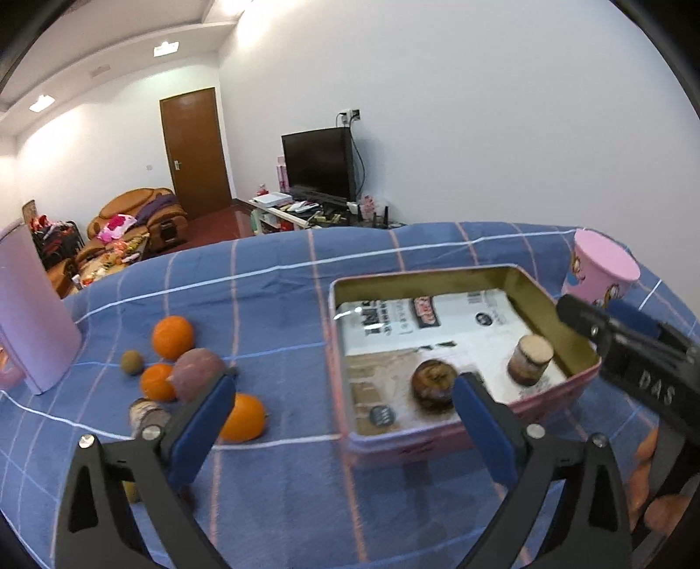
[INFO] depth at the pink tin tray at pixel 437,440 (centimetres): 12.5
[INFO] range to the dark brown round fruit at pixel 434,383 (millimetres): 167
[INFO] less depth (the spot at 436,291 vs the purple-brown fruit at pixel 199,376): purple-brown fruit at pixel 199,376
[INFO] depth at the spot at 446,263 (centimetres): 27.4
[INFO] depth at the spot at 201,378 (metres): 0.162
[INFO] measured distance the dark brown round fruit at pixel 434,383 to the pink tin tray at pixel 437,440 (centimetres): 4.8
